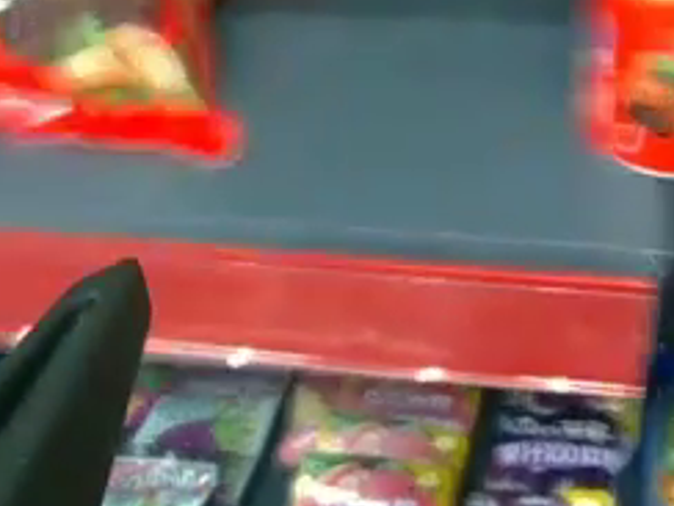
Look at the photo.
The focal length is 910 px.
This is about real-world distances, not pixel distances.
[request] Say how far point [172, 300] is from point [589, 316].
[reply] approximately 13.8 cm
[request] distance between point [595, 463] and point [559, 255]?
[reply] approximately 43.8 cm
[request] Quick one: depth of point [589, 316]?
[reply] approximately 26.9 cm
[request] What is the depth value of point [415, 418]?
[reply] approximately 69.8 cm
[request] Depth of point [203, 410] from the viewer?
[reply] approximately 75.9 cm
[request] Estimate how far from the lens point [559, 255] is.
[reply] approximately 27.4 cm
[request] How far is point [172, 300] from where the picture was taken?
[reply] approximately 30.9 cm
[request] Estimate how far point [606, 429] lies from point [203, 410] in the physical scene.
[reply] approximately 33.1 cm
